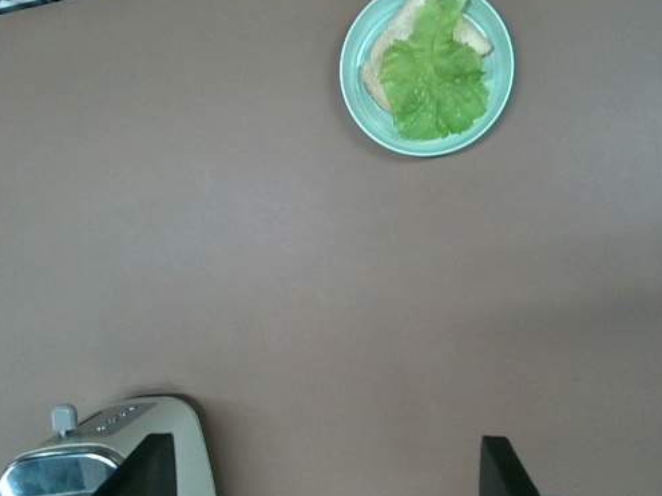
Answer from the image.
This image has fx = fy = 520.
Ranking the point at (x=562, y=82) and the point at (x=98, y=206) by distance from the camera, which comes out farther? Tell me briefly.
=> That's the point at (x=98, y=206).
Tell me the distance between the point at (x=570, y=473) and the point at (x=98, y=206). No need to be exact. Tell me briefly.
=> ~0.68 meters
Could you estimate how far the point at (x=570, y=473) is from the camera? No need to be exact. Tell me briefly.
=> The camera is 0.60 meters from the point at (x=570, y=473).
how far away is the point at (x=343, y=66) from the camera in this shot
No need to be exact. Tell me briefly.
=> Close to 0.62 meters.
